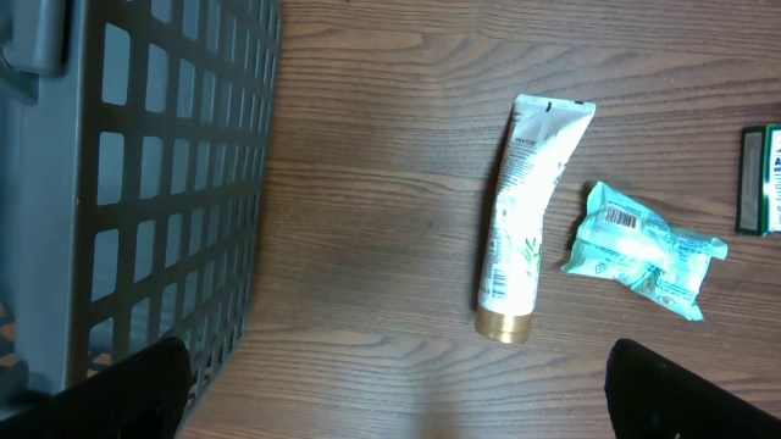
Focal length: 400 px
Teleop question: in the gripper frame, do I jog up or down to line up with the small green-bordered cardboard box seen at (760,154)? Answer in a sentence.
In the end effector's frame, the vertical direction toward the small green-bordered cardboard box seen at (760,154) is down.

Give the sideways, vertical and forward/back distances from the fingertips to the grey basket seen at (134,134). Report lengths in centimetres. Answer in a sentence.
Seen from the gripper's frame, the fingertips reach the grey basket seen at (134,134) by moving 9.8 cm to the left, 3.5 cm up and 8.0 cm forward.

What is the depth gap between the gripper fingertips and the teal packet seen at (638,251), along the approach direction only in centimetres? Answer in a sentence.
For the fingertips to be even with the teal packet seen at (638,251), the arm must advance 20.8 cm.

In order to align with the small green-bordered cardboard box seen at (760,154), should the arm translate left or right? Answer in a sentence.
Horizontally, the small green-bordered cardboard box seen at (760,154) is offset from the gripper to the right.

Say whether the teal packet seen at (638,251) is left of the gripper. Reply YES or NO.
NO.

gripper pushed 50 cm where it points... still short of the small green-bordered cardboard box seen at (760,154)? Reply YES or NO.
NO.

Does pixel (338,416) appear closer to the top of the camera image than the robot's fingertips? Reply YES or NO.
NO.

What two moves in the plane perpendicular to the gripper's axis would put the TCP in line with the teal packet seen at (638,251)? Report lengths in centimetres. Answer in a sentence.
To line the gripper up with the teal packet seen at (638,251) in its own frame, it should move 20.2 cm to the right and 9.2 cm down.

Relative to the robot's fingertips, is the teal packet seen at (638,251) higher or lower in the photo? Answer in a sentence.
In the photo, the teal packet seen at (638,251) appears higher than the robot's fingertips.

